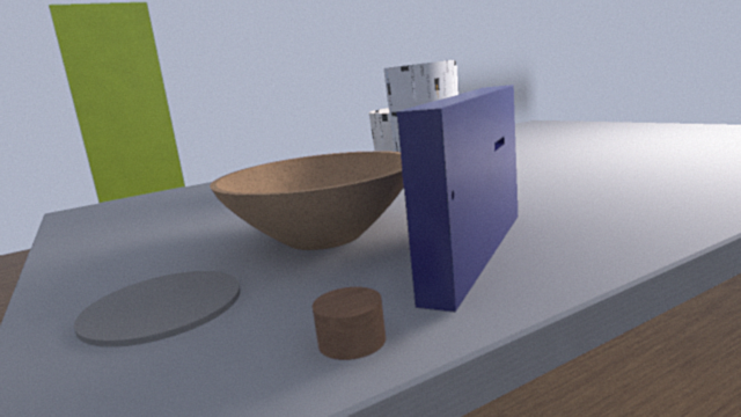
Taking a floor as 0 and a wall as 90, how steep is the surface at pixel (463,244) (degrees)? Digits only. 90
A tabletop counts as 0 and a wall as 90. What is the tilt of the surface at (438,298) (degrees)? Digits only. 90
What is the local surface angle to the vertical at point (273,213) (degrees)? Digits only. 36
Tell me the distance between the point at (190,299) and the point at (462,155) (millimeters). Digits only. 188
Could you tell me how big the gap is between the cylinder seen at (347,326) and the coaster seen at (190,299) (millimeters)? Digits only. 75
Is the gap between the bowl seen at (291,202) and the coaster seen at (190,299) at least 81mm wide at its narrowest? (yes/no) No.
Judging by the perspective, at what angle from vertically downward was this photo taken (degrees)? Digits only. 75
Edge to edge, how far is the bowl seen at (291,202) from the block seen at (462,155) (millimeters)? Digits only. 40
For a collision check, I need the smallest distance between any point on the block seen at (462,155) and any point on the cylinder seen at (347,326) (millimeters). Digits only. 28
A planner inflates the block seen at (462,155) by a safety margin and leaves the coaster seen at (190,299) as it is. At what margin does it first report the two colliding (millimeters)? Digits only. 113
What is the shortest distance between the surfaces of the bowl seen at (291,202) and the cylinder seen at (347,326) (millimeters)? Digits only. 88
